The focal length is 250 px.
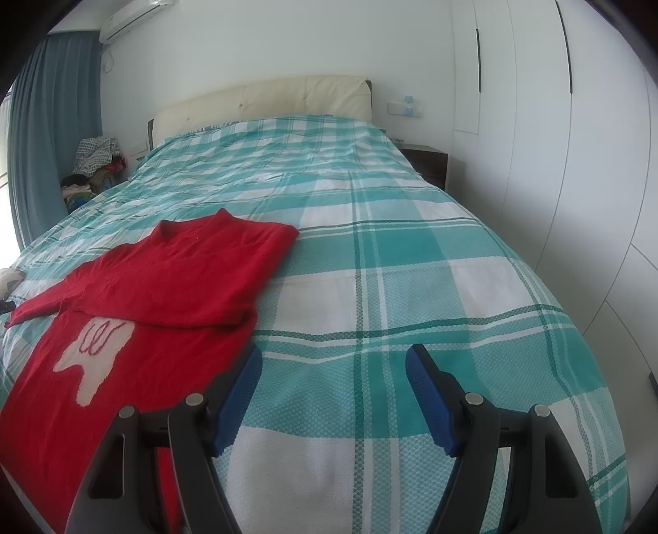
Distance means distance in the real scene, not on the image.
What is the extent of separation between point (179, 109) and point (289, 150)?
3.817 feet

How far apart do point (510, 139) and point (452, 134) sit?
74.8 centimetres

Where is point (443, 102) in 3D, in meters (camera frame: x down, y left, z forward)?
(-1.333, -0.817, 1.388)

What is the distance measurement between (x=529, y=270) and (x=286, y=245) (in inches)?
11.45

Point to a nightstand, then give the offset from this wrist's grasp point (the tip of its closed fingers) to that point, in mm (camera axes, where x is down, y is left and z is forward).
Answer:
[428,162], offset (-779, -592, 1234)

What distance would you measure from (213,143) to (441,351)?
1.58 meters

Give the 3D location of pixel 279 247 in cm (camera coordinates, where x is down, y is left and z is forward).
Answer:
(-4.1, 6.0, 28.5)

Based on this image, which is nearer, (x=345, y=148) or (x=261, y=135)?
(x=345, y=148)

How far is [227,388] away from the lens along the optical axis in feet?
0.26

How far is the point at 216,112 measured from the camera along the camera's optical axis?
4.242 feet

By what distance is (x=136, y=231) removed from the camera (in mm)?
430

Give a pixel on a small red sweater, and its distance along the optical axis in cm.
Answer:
(165, 279), 26.1 cm

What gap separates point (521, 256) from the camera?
963 mm

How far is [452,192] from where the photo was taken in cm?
170.4

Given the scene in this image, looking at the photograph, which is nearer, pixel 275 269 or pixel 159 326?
pixel 159 326

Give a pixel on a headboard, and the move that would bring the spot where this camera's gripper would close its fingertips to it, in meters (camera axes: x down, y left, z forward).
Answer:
(263, 102), offset (-1.189, 0.441, 1.155)

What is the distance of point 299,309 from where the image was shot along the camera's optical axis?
237 mm

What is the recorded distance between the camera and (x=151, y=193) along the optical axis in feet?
2.46

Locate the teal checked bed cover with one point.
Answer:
(411,267)

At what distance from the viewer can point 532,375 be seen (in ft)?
0.47

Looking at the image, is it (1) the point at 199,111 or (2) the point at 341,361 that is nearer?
(2) the point at 341,361
